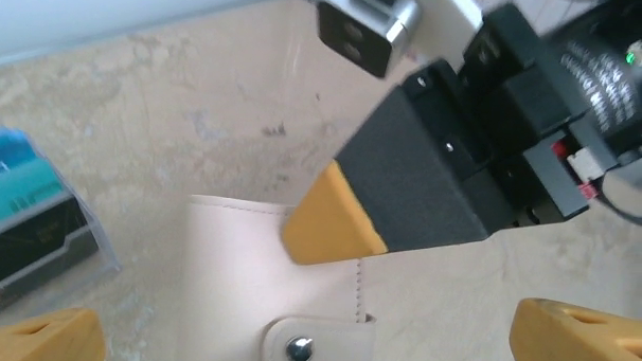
If the arm jogs its gripper a bit to the left in the camera image, does that move it away from or toward the teal credit card at pixel (25, 185)?
toward
If the photo were mistakenly rotated 180 degrees and then flipped top-to-bottom, which side of centre would the teal credit card at pixel (25, 185) be on, left or right?
right
